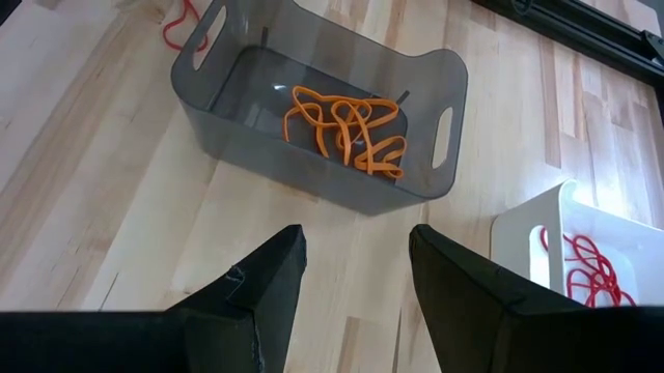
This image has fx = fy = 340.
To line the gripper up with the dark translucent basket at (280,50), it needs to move 59 mm left.
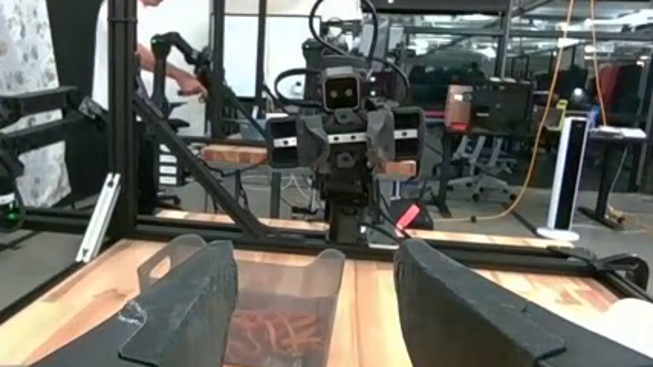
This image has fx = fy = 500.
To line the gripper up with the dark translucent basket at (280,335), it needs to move 8 mm left.
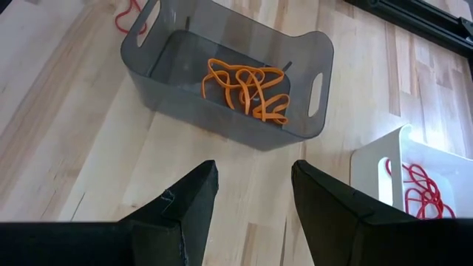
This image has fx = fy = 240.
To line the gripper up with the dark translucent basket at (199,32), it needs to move 59 mm left.
